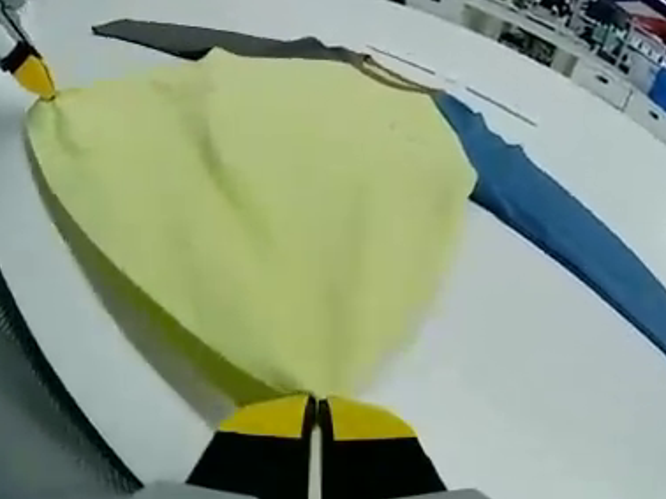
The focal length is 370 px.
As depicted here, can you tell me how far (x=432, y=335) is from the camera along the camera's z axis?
19.4cm

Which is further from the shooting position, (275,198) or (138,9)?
(138,9)

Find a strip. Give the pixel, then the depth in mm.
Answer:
[487,99], 482 mm

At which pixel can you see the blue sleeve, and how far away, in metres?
(591,256), 0.271 metres

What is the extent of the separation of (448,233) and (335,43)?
0.421m

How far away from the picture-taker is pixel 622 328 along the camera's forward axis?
0.221m

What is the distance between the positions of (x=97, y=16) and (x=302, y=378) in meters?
0.777

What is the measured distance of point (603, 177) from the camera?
0.401 meters

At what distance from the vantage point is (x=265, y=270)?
0.199 meters

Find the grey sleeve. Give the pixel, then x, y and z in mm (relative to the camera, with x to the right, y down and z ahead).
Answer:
(194, 39), at (-197, -300, 446)

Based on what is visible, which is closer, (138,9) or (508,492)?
(508,492)

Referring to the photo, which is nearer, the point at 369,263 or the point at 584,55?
the point at 369,263

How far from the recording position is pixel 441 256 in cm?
23.4

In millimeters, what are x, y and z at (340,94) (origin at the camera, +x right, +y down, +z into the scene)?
(10, -165, 373)

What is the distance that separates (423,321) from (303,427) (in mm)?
125

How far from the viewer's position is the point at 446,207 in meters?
0.269

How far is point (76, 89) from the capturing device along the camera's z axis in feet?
0.978

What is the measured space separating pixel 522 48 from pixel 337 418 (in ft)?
16.693

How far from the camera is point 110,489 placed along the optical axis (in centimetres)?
10.5

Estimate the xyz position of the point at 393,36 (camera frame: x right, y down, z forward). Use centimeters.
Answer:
(12.6, -41.5, 63.8)
